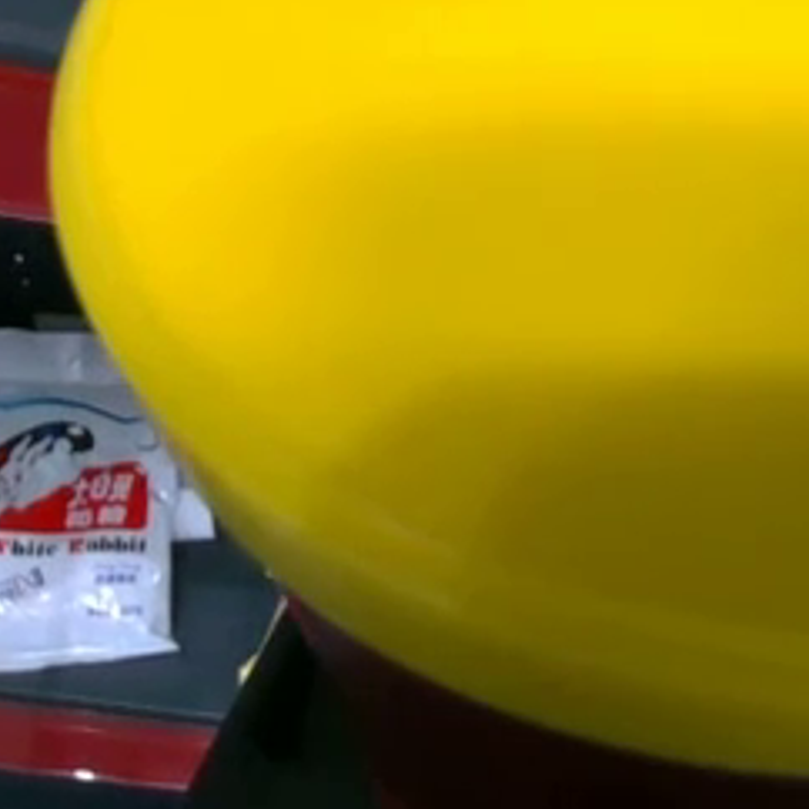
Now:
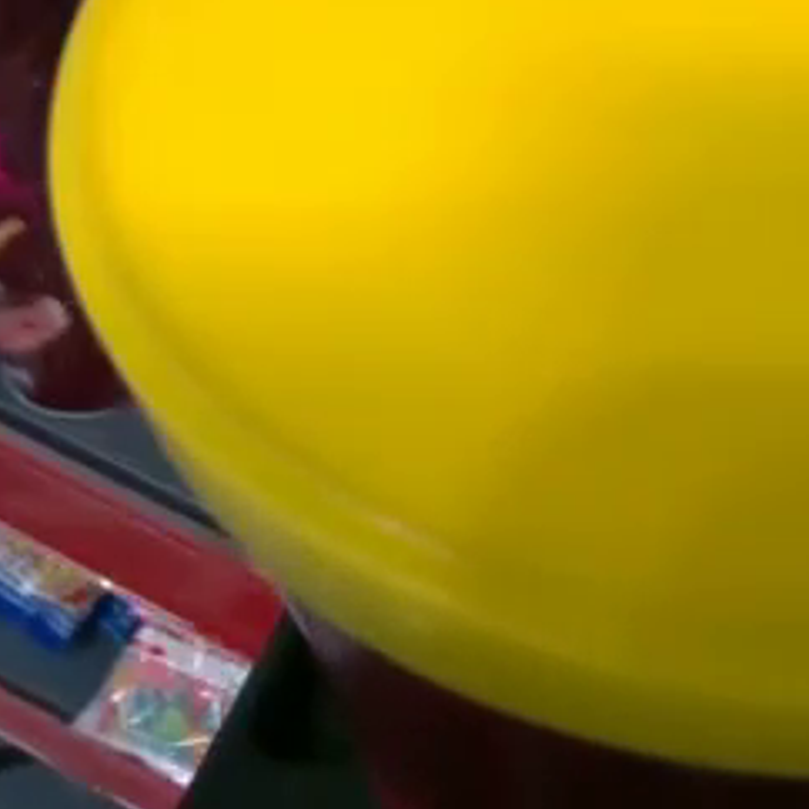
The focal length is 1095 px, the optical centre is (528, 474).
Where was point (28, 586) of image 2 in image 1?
out of view
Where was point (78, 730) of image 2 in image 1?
out of view
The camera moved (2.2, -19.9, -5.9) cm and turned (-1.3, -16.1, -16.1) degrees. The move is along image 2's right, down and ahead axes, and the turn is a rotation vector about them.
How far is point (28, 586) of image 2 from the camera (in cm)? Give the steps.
Match in image 1: out of view, so can't triangulate
Estimated depth ≈ 78.7 cm
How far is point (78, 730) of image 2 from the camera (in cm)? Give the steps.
Match in image 1: out of view, so can't triangulate
Estimated depth ≈ 76.1 cm
